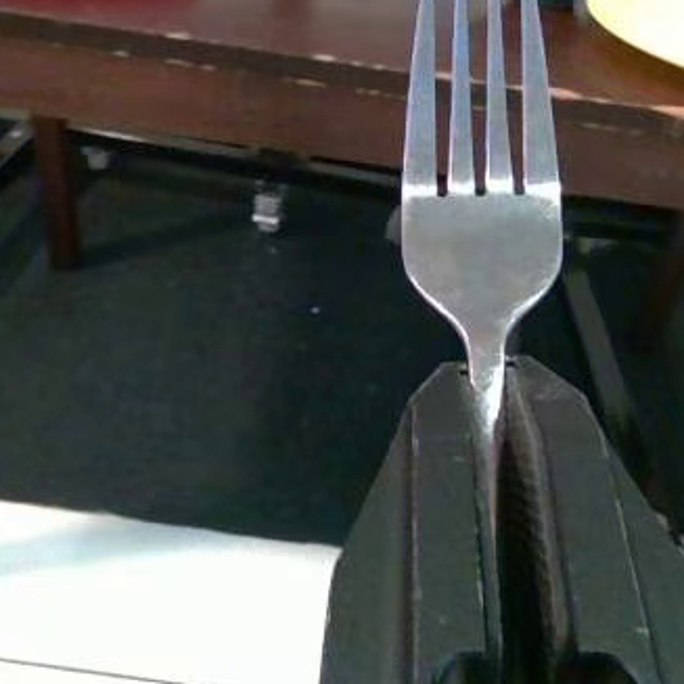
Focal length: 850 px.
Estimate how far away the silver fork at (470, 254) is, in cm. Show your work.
Actual size ≈ 2.2 cm
Opposite edges: (404, 254), (561, 254)
Size in the image = 561 − 404 = 157 px
Distance = focal length × actual size / size in the image = 850 × 2.2 / 157 = 11.9 cm
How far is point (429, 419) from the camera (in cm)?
8.6
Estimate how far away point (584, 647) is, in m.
0.07
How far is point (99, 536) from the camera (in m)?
0.99
